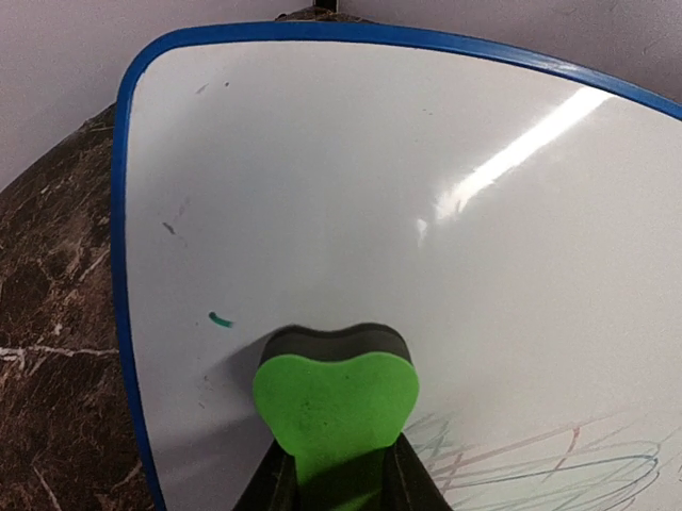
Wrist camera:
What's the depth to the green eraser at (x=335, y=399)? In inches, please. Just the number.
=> 3.1
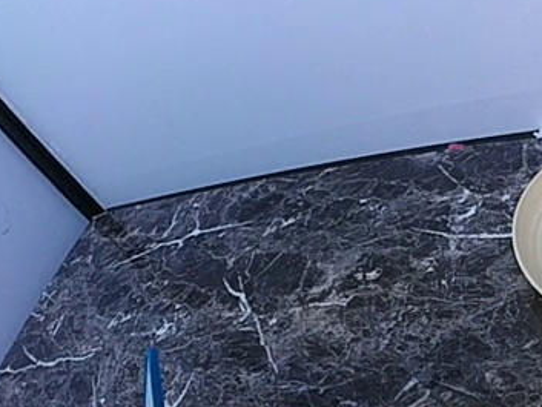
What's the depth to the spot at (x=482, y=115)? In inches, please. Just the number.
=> 21.4
